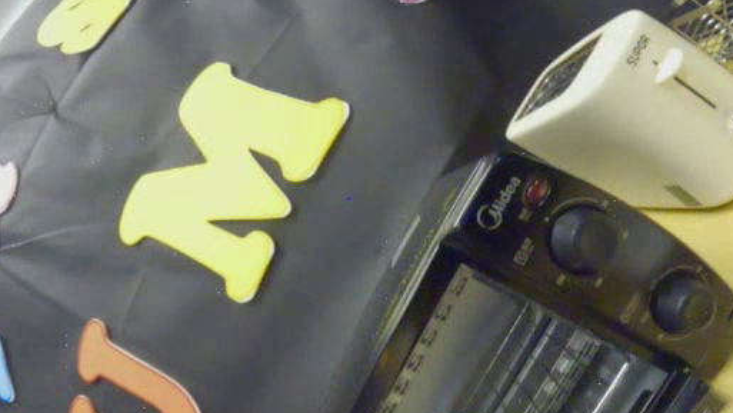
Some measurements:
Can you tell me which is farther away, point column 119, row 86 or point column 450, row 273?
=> Point column 119, row 86.
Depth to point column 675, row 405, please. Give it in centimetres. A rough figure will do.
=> Approx. 19 centimeters.
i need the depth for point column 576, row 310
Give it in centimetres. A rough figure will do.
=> Approx. 19 centimeters.
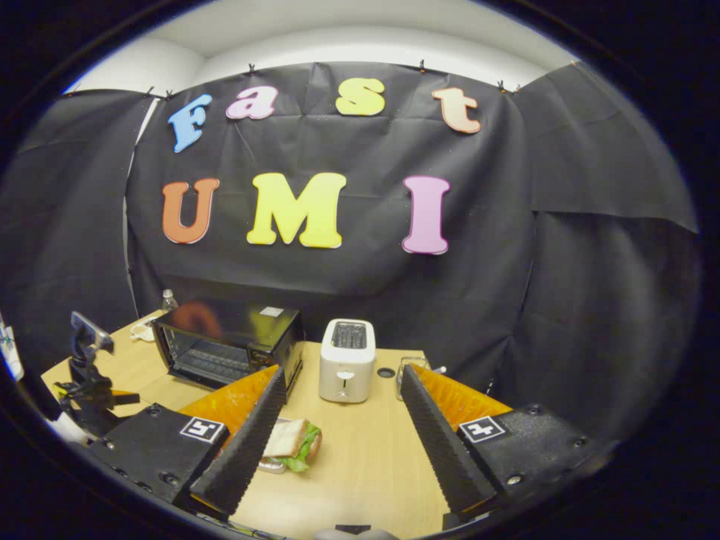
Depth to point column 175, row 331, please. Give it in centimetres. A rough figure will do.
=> Approx. 44 centimeters.
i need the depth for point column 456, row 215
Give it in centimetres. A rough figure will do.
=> Approx. 76 centimeters.
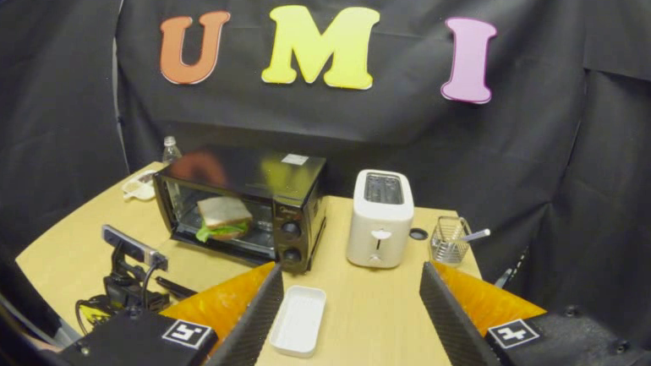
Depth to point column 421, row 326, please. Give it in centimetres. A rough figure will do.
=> Approx. 39 centimeters.
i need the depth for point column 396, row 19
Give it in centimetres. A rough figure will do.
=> Approx. 62 centimeters.
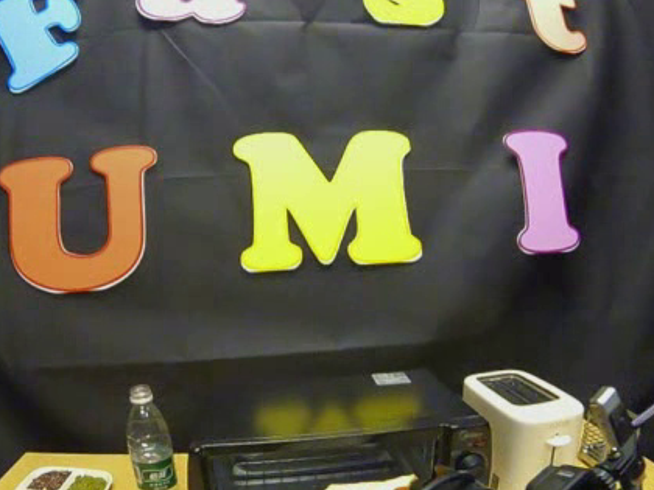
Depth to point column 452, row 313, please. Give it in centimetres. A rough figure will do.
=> Approx. 91 centimeters.
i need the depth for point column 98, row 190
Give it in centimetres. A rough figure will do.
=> Approx. 84 centimeters.
